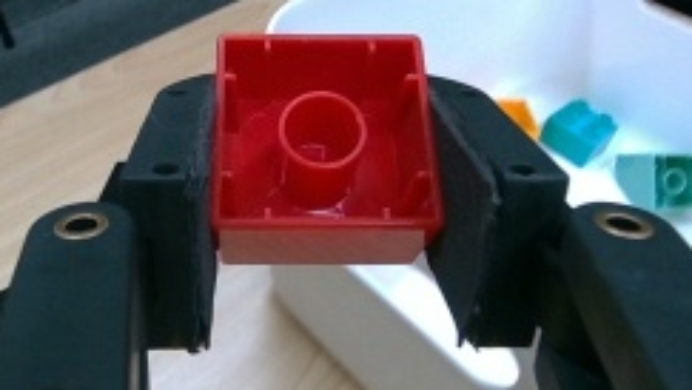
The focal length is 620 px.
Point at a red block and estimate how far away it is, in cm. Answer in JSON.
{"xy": [326, 197], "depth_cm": 10.4}
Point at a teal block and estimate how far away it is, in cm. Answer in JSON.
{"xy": [659, 177], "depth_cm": 34.1}
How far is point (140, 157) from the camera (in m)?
0.083
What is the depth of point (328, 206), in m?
0.106
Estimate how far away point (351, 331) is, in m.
0.244
